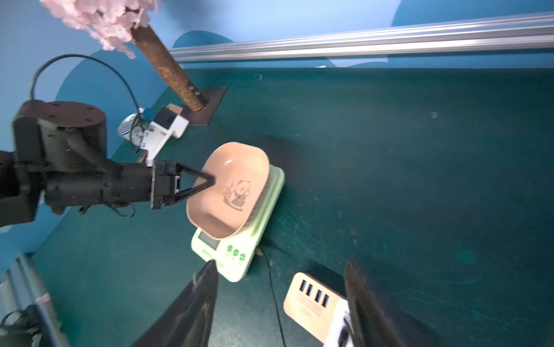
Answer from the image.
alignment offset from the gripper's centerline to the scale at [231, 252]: left 8 cm, down 17 cm
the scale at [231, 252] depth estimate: 31 cm
